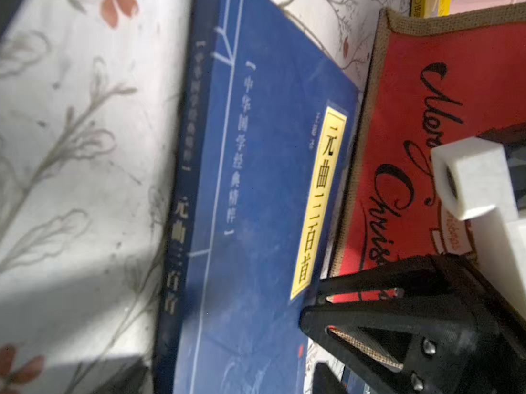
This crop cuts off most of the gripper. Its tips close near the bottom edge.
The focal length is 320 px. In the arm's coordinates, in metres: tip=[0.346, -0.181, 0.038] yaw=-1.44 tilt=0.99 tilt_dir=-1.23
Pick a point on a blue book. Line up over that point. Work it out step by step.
Blue book: pixel (269, 107)
Where the gripper would land: (204, 365)
Error right in the image: about 0.034 m
Error up in the image: about 0.071 m
Image right, in the arm's axes = (cos(yaw), sin(yaw)) = (cos(-1.44), sin(-1.44)) = (0.130, -0.991)
Image up, in the arm's axes = (-sin(yaw), cos(yaw)) = (0.991, 0.130)
Move = error right * image right + error up * image up = 0.034 * (0.130, -0.991) + 0.071 * (0.991, 0.130) = (0.075, -0.024) m
Goal = tip + move = (0.346, -0.181) + (0.075, -0.024) = (0.421, -0.205) m
Distance to move = sqrt(0.075^2 + (-0.024)^2) = 0.079 m
Lined up to begin with (within 0.02 m)? 0.079 >= 0.02, so no
